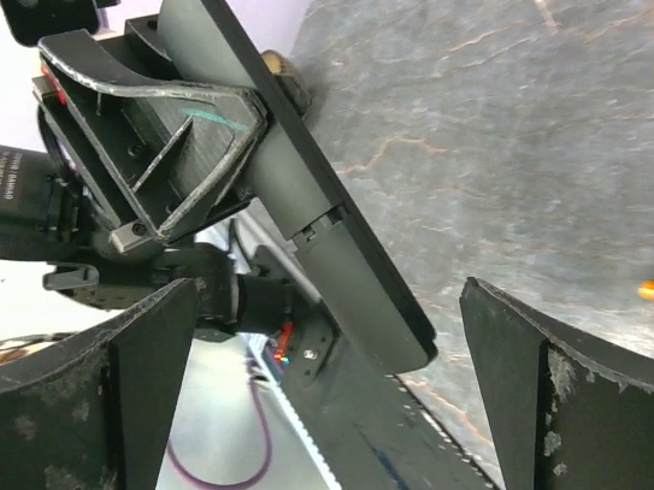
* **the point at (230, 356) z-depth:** 62.9 cm.
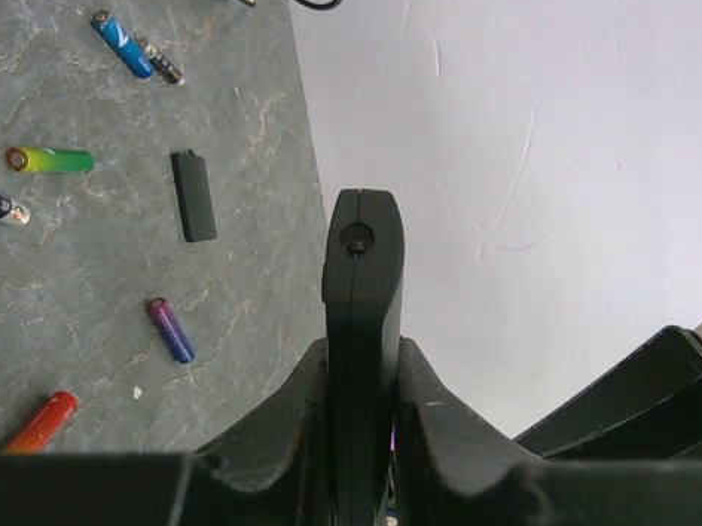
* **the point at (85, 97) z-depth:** 29.1 cm.
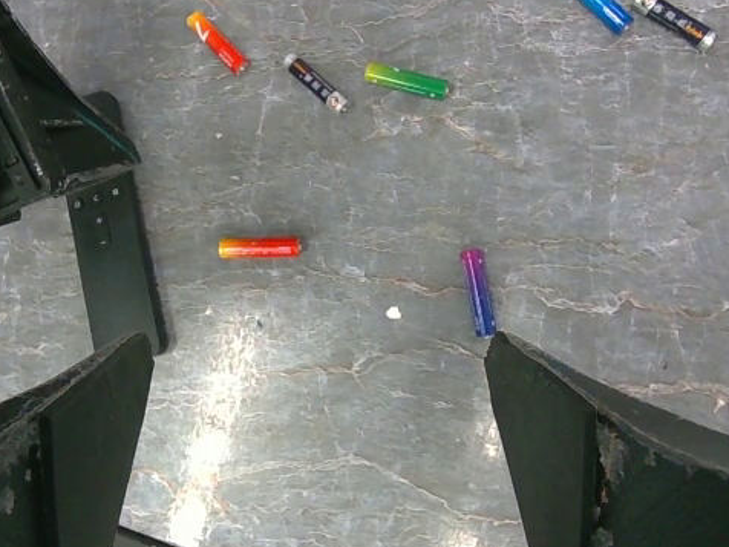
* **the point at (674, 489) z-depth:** 7.5 cm.
